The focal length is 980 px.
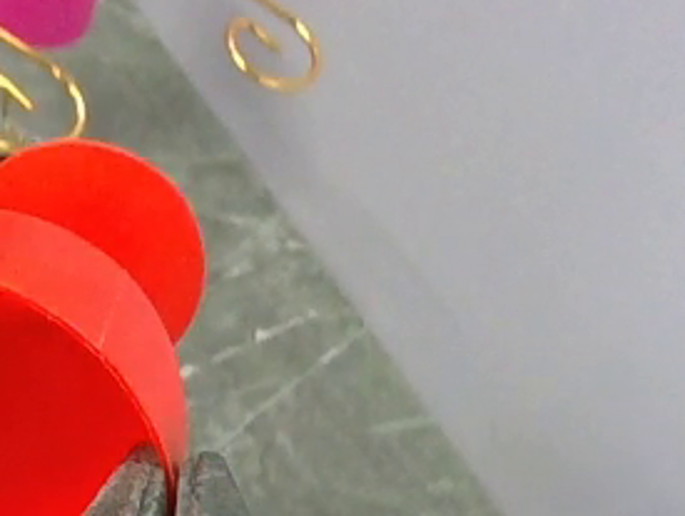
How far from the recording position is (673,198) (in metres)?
0.587

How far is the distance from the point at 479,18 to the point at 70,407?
20.52 inches

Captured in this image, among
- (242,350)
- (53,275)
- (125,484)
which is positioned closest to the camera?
(125,484)

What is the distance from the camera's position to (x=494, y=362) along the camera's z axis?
72.7cm

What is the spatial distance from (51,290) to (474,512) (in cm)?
66.2

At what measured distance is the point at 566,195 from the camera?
25.16 inches

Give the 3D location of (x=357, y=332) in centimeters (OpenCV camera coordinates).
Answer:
(1.0, 6.2, 80.2)

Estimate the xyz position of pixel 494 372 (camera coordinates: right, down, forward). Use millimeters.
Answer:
(109, 85, 729)

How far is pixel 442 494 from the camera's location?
29.53 inches

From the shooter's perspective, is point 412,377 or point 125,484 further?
point 412,377

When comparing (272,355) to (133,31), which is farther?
(133,31)

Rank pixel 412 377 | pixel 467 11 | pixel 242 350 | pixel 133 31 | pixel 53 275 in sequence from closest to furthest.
pixel 53 275, pixel 467 11, pixel 242 350, pixel 412 377, pixel 133 31

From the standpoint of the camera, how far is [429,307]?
75.7cm

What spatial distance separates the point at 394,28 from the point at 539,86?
12.0 centimetres

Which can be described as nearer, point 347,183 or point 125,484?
point 125,484

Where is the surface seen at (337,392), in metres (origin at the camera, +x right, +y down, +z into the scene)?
(-0.005, 0.105, 0.761)

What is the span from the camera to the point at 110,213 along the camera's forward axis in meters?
0.279

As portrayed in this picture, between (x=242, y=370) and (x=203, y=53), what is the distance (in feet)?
0.963

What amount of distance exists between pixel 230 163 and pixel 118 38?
0.155 meters

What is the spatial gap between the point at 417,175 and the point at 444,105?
6.0cm

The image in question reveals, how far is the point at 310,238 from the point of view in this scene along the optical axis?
83.0 cm

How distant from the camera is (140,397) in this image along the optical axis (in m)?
0.129

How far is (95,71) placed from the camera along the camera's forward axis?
2.756 ft
